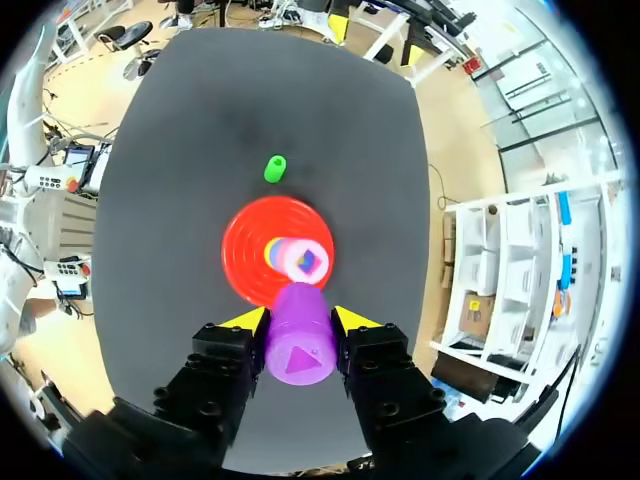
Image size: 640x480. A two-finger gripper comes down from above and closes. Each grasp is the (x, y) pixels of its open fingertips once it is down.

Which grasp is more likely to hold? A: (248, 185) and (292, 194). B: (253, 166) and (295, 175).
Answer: B

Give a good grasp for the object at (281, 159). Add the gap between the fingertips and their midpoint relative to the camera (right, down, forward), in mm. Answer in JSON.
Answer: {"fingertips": [[260, 165], [288, 175]], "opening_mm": 46, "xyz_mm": [-50, -95, 306]}

